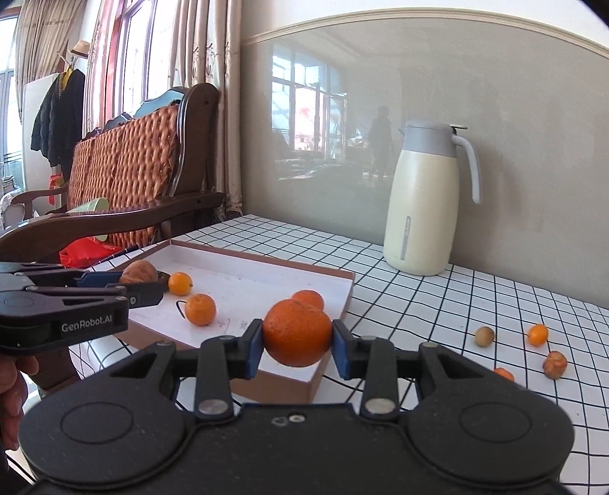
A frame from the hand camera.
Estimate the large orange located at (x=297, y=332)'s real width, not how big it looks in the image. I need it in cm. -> 3.2
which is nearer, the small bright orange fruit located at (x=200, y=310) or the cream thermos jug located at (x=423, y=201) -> small bright orange fruit
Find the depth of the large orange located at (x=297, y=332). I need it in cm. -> 12.4
